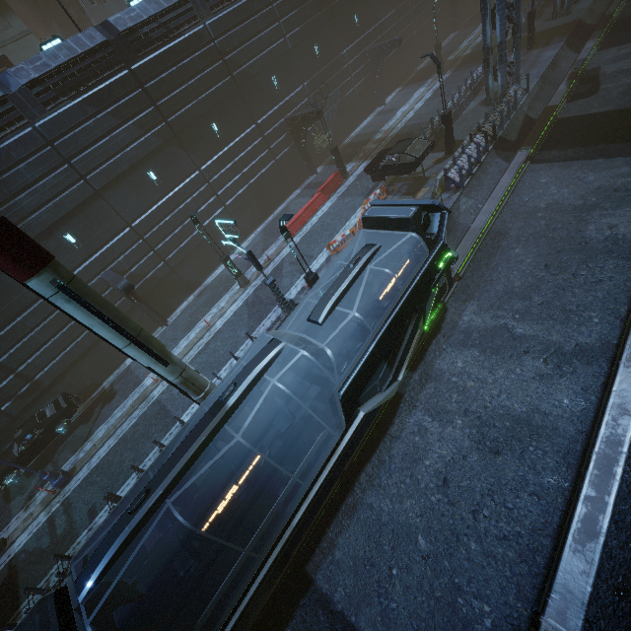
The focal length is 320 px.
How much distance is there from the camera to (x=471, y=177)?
59.3 feet

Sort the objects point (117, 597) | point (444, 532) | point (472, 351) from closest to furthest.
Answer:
point (117, 597)
point (444, 532)
point (472, 351)

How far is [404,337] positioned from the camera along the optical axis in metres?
10.7

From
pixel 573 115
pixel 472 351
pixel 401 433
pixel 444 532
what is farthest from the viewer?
pixel 573 115

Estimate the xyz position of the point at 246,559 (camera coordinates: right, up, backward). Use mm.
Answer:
(-1785, -6357, -8219)

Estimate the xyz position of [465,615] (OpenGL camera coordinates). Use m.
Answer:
(3.81, -7.61, -7.99)

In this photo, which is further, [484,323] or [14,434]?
[14,434]

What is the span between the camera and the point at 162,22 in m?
18.4

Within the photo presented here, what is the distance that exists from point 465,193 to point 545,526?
1574 cm

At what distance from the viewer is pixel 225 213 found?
23453 millimetres

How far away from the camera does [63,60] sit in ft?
52.5

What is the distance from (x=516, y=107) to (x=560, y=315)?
1643cm

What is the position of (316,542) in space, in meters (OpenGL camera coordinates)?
(0.05, -7.51, -10.43)

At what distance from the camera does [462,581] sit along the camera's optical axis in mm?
8414

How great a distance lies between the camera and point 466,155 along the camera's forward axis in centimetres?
1853

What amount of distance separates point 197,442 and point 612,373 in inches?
483

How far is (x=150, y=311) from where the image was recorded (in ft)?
67.7

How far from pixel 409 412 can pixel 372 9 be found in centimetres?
3631

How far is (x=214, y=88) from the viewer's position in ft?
68.5

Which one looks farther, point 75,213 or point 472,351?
point 75,213

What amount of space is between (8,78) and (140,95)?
5703 mm

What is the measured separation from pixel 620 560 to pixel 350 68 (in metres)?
35.6

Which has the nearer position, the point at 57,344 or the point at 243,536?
the point at 243,536
